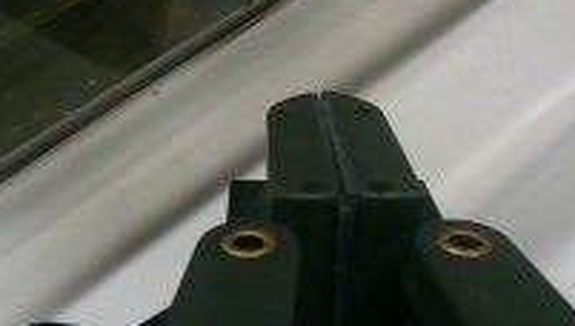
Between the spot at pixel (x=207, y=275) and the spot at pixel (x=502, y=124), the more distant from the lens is the spot at pixel (x=502, y=124).
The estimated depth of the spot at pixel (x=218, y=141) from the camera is nineteen centimetres.
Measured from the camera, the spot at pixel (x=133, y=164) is nineteen centimetres away.
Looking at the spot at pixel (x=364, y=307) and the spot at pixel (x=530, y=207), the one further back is the spot at pixel (x=530, y=207).
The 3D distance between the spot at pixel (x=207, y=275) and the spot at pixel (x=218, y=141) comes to twelve centimetres.
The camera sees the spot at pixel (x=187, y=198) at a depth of eighteen centimetres.
